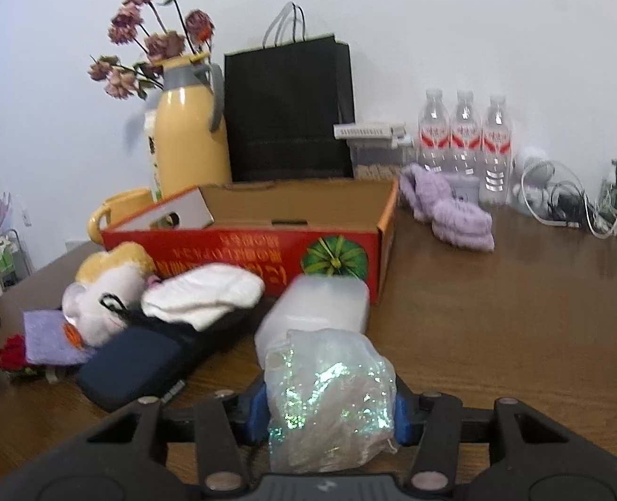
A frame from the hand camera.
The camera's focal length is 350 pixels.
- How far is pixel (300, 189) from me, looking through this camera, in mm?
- about 521 millimetres
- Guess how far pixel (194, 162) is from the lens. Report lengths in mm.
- about 585 millimetres
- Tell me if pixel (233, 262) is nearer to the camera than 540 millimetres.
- yes
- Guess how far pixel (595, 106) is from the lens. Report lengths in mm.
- about 494 millimetres
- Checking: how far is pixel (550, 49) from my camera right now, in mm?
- about 492 millimetres
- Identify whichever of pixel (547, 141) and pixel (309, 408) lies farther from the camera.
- pixel (547, 141)
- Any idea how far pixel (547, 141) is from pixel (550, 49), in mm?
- about 203 millimetres
